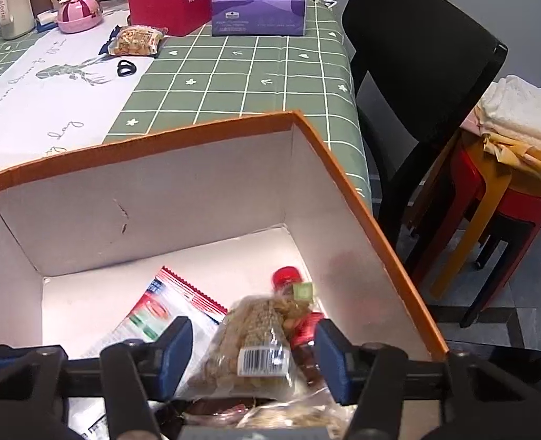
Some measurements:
How far into the scene is the point at (216, 69), counting from the camera (centimetres)?
Approximately 50.8 centimetres.
Do you think the point at (220, 190) or the point at (497, 203) is closer to the camera?
The point at (220, 190) is the nearer one.
what is distance of the point at (506, 191) to the camera
Measure in centimetres.
It's 71.0 centimetres away.
